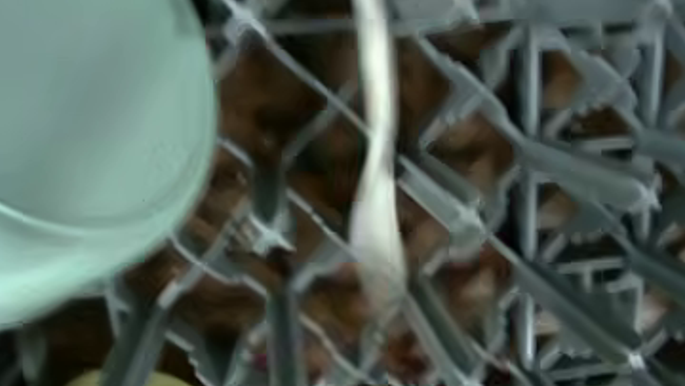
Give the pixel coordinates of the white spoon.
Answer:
[373,107]

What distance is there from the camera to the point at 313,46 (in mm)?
224

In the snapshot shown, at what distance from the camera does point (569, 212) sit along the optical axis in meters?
0.245

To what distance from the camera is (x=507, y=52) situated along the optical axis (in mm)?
231

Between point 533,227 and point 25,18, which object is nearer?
point 25,18

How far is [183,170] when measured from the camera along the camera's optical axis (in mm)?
154

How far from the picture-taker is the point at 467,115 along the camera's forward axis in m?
0.238

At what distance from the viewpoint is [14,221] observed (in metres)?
0.120

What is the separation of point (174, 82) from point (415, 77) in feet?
0.347

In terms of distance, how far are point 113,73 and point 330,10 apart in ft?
0.321

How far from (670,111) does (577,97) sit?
40mm

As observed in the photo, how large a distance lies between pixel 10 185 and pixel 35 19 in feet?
0.114

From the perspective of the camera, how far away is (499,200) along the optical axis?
0.243 metres

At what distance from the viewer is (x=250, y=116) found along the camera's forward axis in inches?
9.00

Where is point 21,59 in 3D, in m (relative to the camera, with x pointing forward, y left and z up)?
(0.126, 0.062, 0.026)

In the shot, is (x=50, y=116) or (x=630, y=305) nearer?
(x=50, y=116)

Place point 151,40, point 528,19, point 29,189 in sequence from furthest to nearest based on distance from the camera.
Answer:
1. point 528,19
2. point 151,40
3. point 29,189

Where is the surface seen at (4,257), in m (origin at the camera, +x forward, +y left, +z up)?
(0.125, 0.066, -0.013)
